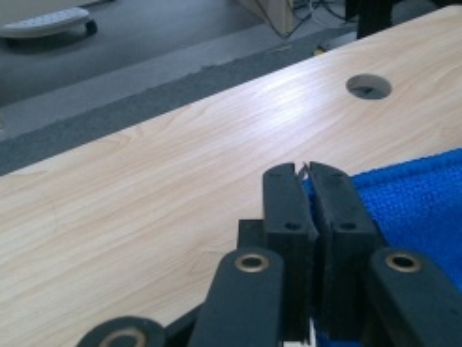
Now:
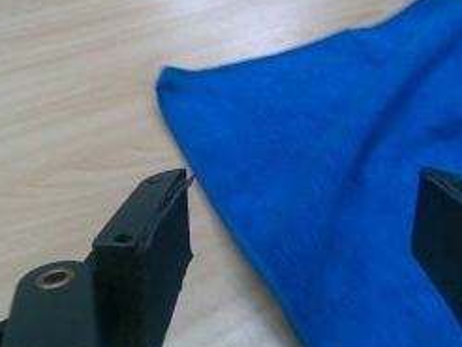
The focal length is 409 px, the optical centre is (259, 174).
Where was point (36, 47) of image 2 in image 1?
[97, 237]
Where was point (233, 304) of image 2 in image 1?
out of view
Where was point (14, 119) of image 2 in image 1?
[87, 323]
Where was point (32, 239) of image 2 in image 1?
out of view
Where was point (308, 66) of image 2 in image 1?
hidden
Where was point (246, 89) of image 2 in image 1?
hidden
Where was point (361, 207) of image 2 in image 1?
out of view
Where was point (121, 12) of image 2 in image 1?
[165, 187]
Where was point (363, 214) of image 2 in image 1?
out of view
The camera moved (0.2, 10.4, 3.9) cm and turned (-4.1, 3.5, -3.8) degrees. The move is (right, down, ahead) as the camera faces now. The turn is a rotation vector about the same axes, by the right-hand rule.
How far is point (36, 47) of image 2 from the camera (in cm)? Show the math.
Same point in image 1: (97, 237)
Lens distortion: small
Corrected for the turn = (97, 237) rotated by (4.1, -3.5, 3.8) degrees = (66, 197)
Disparity in y = 197 - 47 = 150 px
Pixels from centre = 197 - 174 = 23 px
Depth = (focal length * move down - pixels from centre * move ahead) / disparity = (409 * 10.4 - 23 * 3.9) / 150 = (4253.6 - 89.7) / 150 = 4163.9 / 150 = 27.8 cm
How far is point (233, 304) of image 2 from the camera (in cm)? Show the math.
Same point in image 1: out of view, so can't triangulate
Estimated depth ≈ 16.8 cm
